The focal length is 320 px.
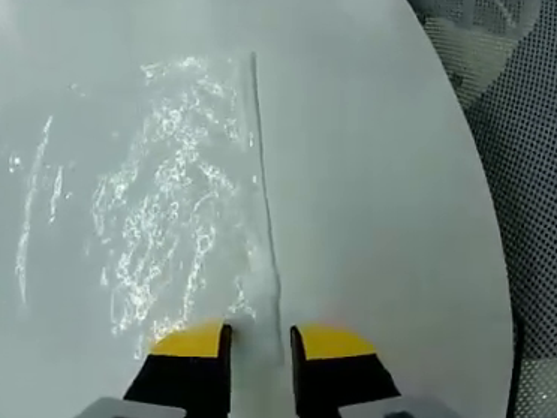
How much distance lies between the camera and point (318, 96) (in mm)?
176

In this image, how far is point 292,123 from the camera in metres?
0.17

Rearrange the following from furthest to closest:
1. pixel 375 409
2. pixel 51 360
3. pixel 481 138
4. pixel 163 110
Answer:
pixel 481 138 > pixel 163 110 > pixel 51 360 > pixel 375 409

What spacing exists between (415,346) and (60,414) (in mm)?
180

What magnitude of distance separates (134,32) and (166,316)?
0.20 m

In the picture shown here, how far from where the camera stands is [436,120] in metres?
0.17

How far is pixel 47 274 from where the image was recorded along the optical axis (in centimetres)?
13.2

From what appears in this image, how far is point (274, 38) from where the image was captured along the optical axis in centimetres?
19.2

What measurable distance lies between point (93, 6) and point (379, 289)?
12.31 inches

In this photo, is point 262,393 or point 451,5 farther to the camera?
point 451,5

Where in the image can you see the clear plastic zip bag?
(145, 192)

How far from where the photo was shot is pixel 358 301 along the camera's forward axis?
5.46 inches

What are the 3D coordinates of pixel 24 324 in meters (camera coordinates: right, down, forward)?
(-0.134, 0.067, 0.122)

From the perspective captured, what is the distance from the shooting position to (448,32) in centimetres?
20.6

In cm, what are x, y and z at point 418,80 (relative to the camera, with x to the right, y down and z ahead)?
(9.6, -8.4, 18.6)

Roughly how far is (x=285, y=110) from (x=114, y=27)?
15.9 cm

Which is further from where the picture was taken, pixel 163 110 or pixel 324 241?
pixel 163 110

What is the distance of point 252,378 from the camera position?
4.93 inches
